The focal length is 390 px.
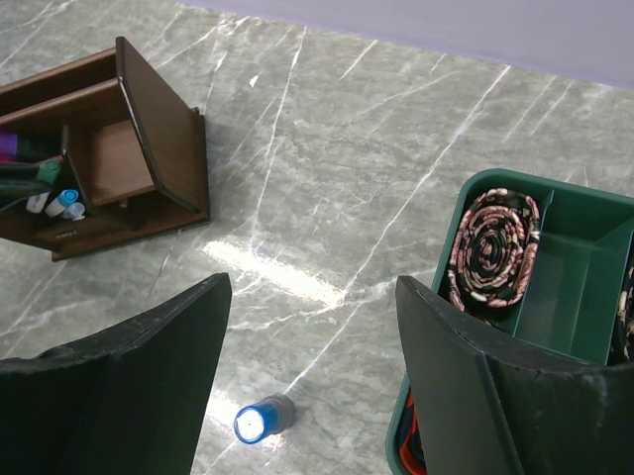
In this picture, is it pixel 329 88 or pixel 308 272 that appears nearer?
pixel 308 272

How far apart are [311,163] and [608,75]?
307mm

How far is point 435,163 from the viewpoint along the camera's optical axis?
1.300 ft

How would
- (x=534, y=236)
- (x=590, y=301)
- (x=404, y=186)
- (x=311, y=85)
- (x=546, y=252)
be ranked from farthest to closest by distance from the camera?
(x=311, y=85) > (x=404, y=186) > (x=546, y=252) > (x=590, y=301) > (x=534, y=236)

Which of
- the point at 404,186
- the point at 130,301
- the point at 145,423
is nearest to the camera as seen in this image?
the point at 145,423

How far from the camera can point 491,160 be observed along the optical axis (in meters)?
0.39

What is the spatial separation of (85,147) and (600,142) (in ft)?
1.62

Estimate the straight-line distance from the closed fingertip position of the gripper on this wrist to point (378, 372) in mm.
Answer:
236

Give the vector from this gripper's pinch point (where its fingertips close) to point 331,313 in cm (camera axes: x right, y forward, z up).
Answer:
(1.2, 22.8, -5.7)

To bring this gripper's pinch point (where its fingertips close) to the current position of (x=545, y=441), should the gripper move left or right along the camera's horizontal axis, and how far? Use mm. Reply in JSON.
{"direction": "right", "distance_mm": 36}

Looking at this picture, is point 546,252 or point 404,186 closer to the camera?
point 546,252

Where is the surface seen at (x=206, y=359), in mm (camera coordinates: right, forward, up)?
(-37, 122, -39)

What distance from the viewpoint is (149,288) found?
425 millimetres

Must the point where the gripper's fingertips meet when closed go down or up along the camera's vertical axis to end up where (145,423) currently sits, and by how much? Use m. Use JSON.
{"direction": "down", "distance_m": 0.021}

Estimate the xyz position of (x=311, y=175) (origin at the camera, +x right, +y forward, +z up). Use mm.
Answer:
(-14, 421, 64)

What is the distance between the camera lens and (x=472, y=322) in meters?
0.10

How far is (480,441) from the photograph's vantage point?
0.07 meters

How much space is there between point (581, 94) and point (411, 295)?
0.38 metres

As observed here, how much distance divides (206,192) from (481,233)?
28.8cm

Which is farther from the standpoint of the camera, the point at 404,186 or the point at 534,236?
the point at 404,186

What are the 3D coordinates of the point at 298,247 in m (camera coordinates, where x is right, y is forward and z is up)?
(-0.026, 0.402, -0.013)

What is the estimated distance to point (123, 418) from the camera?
7.3cm

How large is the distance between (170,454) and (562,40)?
472mm

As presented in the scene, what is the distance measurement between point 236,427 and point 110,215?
0.24 metres

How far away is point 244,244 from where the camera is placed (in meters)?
0.42

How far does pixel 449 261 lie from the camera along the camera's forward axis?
289 millimetres

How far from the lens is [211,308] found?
0.13 m
